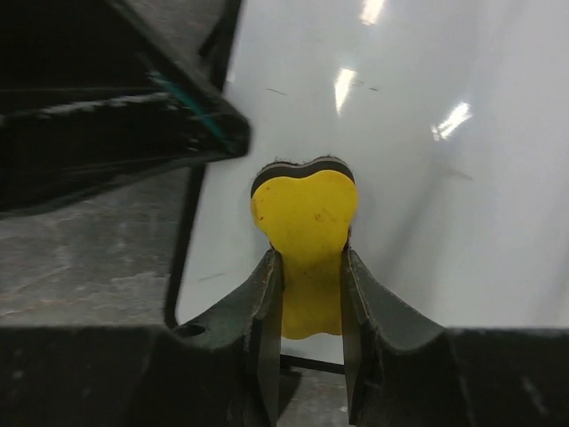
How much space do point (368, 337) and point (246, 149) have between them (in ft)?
0.285

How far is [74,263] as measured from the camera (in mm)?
201

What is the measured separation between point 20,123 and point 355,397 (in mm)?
98

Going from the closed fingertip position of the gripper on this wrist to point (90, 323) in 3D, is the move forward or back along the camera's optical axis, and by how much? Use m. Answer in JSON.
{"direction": "forward", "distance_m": 0.045}

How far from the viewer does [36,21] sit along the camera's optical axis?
8.7 cm

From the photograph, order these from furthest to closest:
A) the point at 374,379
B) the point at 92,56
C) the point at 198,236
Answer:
the point at 198,236 > the point at 92,56 > the point at 374,379

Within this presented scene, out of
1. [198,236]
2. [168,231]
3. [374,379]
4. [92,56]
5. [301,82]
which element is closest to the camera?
[374,379]

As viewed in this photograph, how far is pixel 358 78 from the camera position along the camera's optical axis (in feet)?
0.440

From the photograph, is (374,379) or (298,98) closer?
(374,379)

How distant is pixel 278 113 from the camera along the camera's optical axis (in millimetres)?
136

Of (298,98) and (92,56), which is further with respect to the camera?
(298,98)

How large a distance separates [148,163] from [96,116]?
0.065ft

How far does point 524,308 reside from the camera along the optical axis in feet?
0.570

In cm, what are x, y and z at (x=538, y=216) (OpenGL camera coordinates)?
(11.1, -0.1, -15.8)

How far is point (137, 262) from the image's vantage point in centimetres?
20.7

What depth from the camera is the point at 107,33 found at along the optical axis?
3.77 inches

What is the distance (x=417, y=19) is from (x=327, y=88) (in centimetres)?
3.8

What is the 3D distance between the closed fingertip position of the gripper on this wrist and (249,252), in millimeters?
26

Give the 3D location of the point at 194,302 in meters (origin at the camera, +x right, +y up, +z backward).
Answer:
(-0.038, -0.038, -0.166)

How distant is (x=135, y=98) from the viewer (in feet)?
0.351

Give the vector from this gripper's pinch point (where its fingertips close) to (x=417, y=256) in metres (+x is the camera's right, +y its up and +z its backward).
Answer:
(0.047, -0.002, -0.015)

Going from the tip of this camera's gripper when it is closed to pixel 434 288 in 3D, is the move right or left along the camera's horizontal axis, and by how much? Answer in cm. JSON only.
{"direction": "right", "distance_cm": 5.7}

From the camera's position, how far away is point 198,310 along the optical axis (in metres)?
0.168

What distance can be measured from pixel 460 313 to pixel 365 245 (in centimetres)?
6.1

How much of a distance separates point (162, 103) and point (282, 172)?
1.70 inches

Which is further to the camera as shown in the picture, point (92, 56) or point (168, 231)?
point (168, 231)

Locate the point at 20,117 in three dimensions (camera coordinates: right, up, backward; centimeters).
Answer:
(-5.8, 2.1, -9.0)
